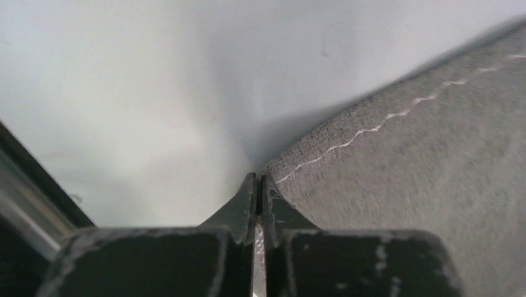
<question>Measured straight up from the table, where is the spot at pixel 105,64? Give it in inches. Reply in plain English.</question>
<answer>Relative to the table, the height of the spot at pixel 105,64 is 0.0 inches.</answer>
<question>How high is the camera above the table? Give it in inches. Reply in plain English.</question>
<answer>The lens's height over the table is 5.3 inches.</answer>
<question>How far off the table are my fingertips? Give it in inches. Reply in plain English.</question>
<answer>The fingertips are 0.7 inches off the table.</answer>
